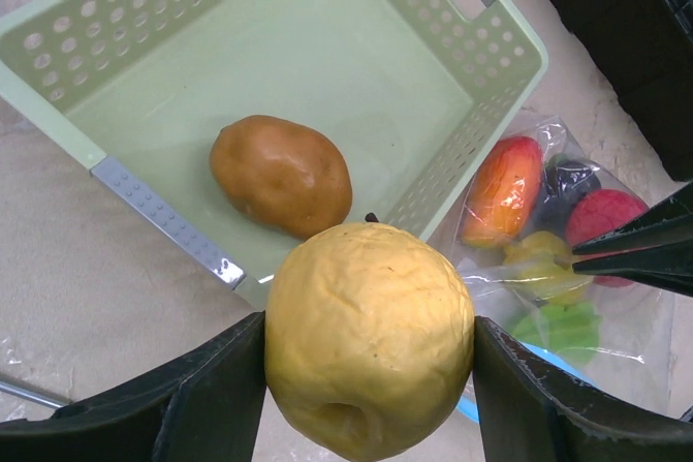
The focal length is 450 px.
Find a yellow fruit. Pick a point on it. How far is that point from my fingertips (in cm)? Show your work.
Where the fingertips would meet: at (372, 324), depth ~ 14.8 cm
Yellow fruit: at (368, 353), depth ~ 11.2 cm
Forward = object depth - fingertip depth = 11.2 - 14.8 = -3.6 cm
Right of the fingertips ~ 0.1 cm
Down from the fingertips ~ 0.2 cm
Distance = sqrt(forward**2 + right**2 + down**2) = sqrt((-3.6)**2 + 0.1**2 + 0.2**2) = 3.6 cm
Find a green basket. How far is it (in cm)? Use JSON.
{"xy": [131, 74], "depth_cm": 27.6}
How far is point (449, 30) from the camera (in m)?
0.374
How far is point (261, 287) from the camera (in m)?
0.219
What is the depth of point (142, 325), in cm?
26.1
